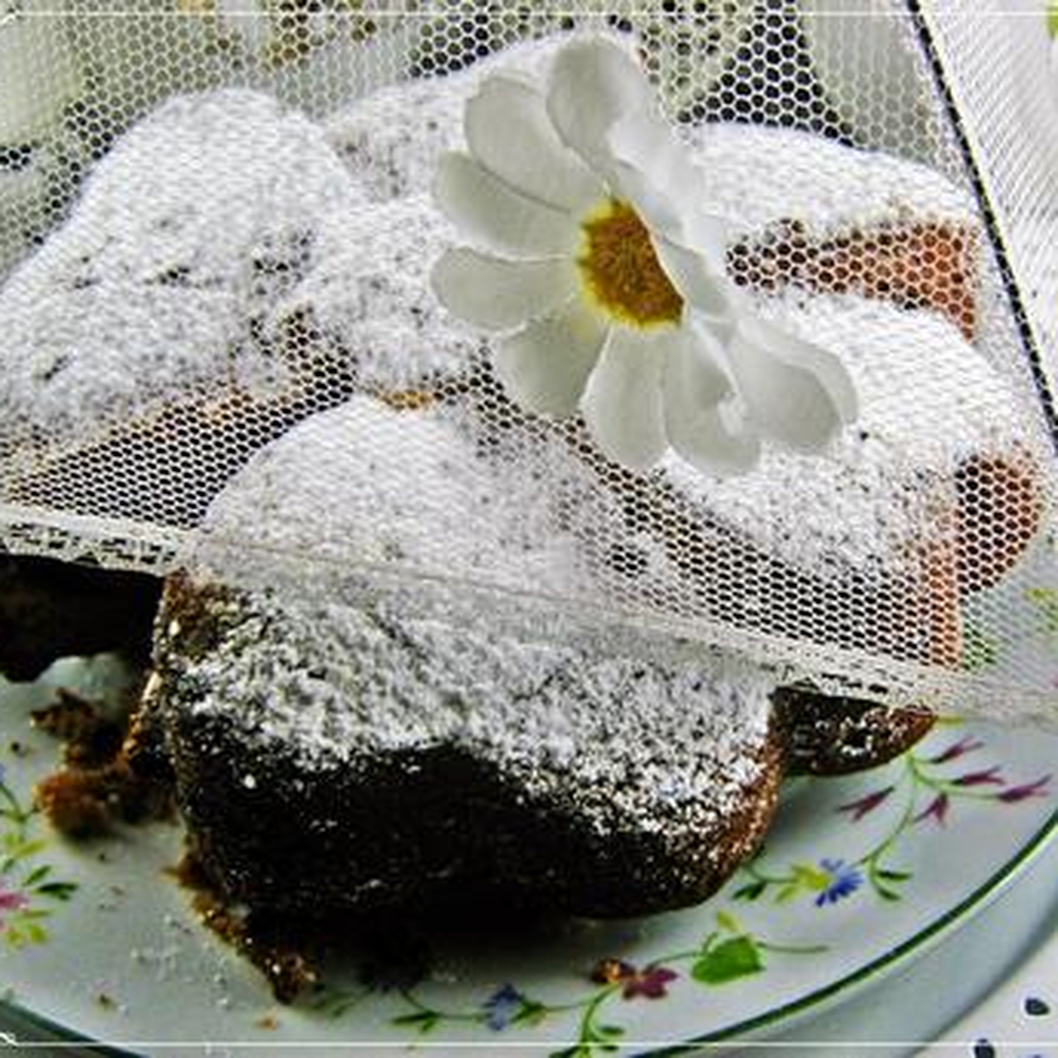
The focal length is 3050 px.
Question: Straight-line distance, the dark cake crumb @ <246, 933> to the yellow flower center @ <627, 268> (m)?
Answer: 0.098 metres

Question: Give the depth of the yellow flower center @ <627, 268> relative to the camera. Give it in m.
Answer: 0.309 metres

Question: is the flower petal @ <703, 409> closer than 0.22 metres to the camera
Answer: no

